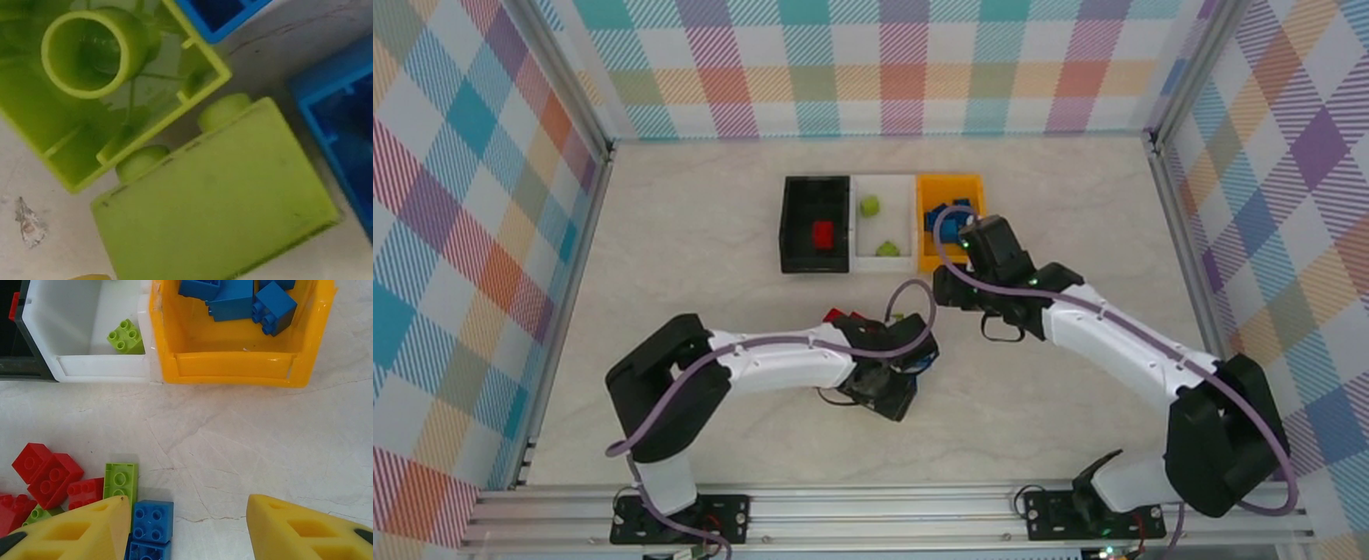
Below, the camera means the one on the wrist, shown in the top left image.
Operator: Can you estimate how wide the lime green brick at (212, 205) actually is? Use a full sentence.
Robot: For the lime green brick at (212, 205), the width is 0.020 m.
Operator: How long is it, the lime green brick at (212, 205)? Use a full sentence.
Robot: Lengthwise, the lime green brick at (212, 205) comes in at around 0.033 m.
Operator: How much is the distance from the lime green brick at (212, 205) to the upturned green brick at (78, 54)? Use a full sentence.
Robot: A straight line from the lime green brick at (212, 205) to the upturned green brick at (78, 54) would be 0.036 m long.
